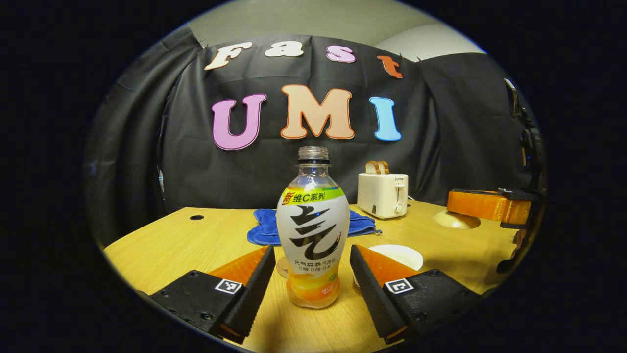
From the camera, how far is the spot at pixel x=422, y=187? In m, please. Approx. 0.775 m.
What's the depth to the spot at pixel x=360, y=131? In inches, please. Approx. 28.7 in.
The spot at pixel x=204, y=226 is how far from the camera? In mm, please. Approx. 380 mm.
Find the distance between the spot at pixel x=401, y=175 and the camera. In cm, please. Approx. 44.3 cm.
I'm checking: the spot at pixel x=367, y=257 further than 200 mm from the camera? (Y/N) N.
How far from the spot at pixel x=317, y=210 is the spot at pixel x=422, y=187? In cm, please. Approx. 93.1 cm.
